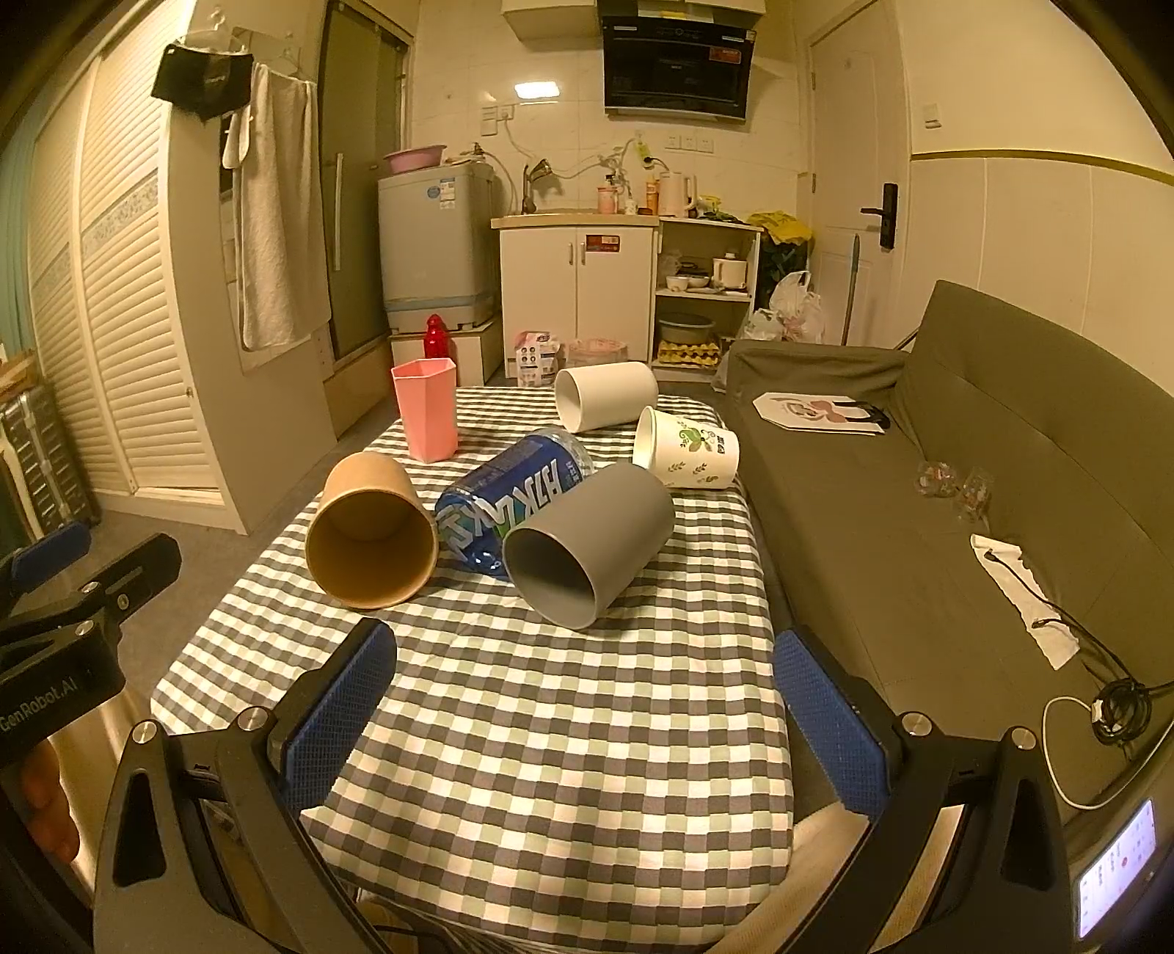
Q1. The pink cup at (x=425, y=385) is fixed in place. Closer to the camera or farther from it: which way does the grey cup at (x=577, y=555) have to go to reach it?
A1. farther

Q2. Does the grey cup at (x=577, y=555) have to move farther from or closer to the camera to get to the plain white cup at (x=601, y=395)?
A2. farther

Q3. Would the gripper, opening to 10 centimetres, be wide enough for the grey cup at (x=577, y=555)? (Y/N)
A3. Y

